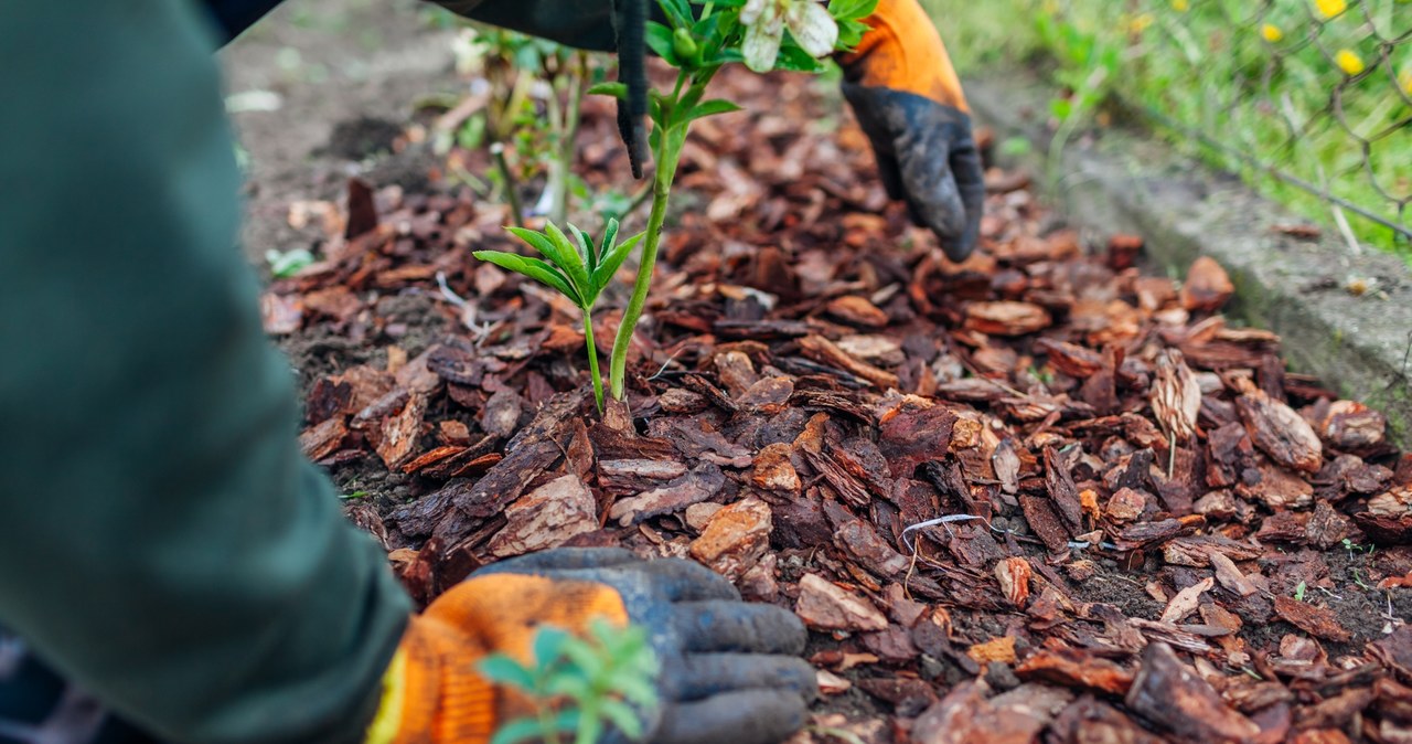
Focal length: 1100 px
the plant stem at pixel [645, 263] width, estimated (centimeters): 0.9
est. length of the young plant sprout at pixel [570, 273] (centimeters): 11.2
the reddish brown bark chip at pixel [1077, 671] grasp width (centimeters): 1.8
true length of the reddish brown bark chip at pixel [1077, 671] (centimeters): 5.8
